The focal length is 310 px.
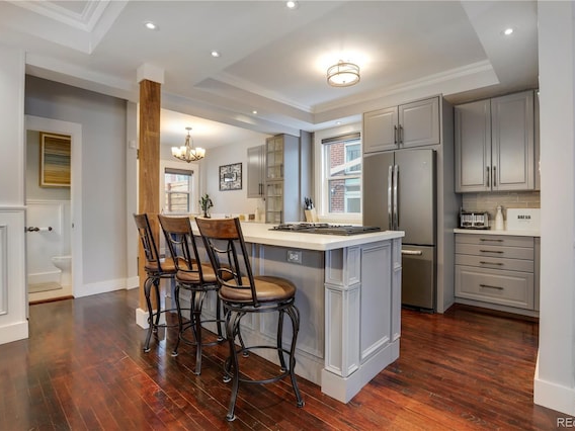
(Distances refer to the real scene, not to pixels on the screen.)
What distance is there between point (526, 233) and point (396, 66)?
224 centimetres

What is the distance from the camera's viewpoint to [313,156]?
5603mm

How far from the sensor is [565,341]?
165 cm

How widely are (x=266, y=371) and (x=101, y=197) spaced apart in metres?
3.38

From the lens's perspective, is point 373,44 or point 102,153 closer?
point 373,44

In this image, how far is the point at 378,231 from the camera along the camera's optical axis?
7.54ft

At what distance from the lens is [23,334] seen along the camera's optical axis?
2777mm

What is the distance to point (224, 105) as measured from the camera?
4.09 m

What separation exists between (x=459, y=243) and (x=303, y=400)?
2.75 metres

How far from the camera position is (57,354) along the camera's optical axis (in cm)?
245

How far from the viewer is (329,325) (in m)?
1.85

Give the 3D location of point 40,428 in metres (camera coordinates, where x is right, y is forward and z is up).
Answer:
(-1.26, 1.63, -1.09)

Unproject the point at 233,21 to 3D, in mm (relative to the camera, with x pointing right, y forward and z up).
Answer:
(-398, 2309, 1438)

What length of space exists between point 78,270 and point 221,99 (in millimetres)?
2820

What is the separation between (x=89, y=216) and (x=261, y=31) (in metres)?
3.25

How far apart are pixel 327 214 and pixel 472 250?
8.01ft

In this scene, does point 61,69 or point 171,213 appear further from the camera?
point 171,213

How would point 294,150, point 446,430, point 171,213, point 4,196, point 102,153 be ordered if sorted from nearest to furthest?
point 446,430, point 4,196, point 102,153, point 294,150, point 171,213

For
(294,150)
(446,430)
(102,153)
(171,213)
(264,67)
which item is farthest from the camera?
(171,213)

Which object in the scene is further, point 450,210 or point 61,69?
point 450,210

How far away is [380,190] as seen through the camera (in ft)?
12.3

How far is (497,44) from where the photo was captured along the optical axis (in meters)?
2.37

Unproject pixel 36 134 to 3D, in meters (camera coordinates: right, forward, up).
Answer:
(-3.60, 4.59, 1.17)
